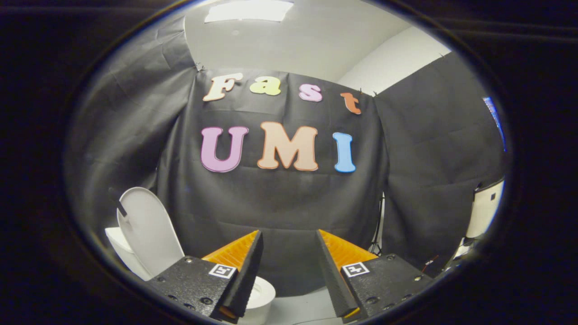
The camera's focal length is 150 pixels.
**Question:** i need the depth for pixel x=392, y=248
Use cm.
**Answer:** Looks like 67.4 centimetres.

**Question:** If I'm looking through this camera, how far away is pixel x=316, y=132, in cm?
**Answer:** About 86.1 centimetres.

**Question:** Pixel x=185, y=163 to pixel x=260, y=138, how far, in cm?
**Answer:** My estimate is 48.3 centimetres.

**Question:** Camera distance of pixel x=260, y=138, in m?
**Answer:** It's about 0.791 metres away.

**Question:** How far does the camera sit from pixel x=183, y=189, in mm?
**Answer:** 619 millimetres or so.

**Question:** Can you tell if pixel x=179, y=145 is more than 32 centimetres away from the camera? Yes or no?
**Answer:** Yes.

